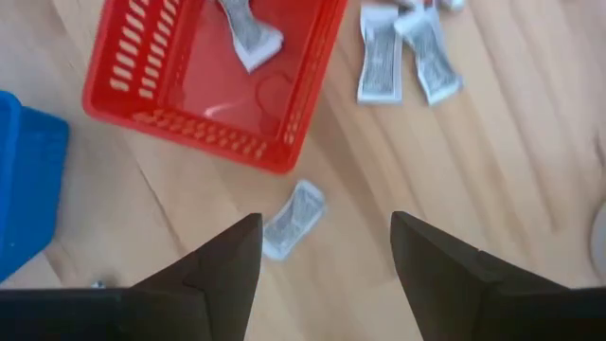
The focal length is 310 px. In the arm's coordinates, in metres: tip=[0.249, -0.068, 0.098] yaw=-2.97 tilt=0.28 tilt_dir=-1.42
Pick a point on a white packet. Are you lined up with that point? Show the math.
White packet: pixel (297, 217)
Going straight down, the gripper lands at: (315, 186)
Gap right in the picture ≈ -0.012 m
Gap up in the picture ≈ -0.022 m
Picture right, in the arm's axes = (cos(yaw), sin(yaw)) = (cos(-2.97), sin(-2.97)) = (-0.985, -0.171)
Picture up, in the arm's axes = (-sin(yaw), cos(yaw)) = (0.171, -0.985)
Move = gap right · picture right + gap up · picture up = -0.012 · (-0.985, -0.171) + (-0.022) · (0.171, -0.985) = (0.008, 0.024) m
New position = tip + move = (0.249, -0.068) + (0.008, 0.024) = (0.257, -0.044) m
Length of the move = √(0.008² + 0.024²) = 0.025 m
Lined up (within 0.02 m)? 0.025 ≥ 0.02, so no
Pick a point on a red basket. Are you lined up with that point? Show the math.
Red basket: pixel (171, 86)
Going straight down, the gripper lands at: (315, 186)
Gap right in the picture ≈ -0.098 m
Gap up in the picture ≈ 0.069 m
Picture right, in the arm's axes = (cos(yaw), sin(yaw)) = (cos(-2.97), sin(-2.97)) = (-0.985, -0.171)
Picture up, in the arm's axes = (-sin(yaw), cos(yaw)) = (0.171, -0.985)
Move = gap right · picture right + gap up · picture up = -0.098 · (-0.985, -0.171) + 0.069 · (0.171, -0.985) = (0.108, -0.051) m
New position = tip + move = (0.249, -0.068) + (0.108, -0.051) = (0.357, -0.119) m
Length of the move = √(0.108² + (-0.051)²) = 0.119 m
Lined up (within 0.02 m)? 0.119 ≥ 0.02, so no
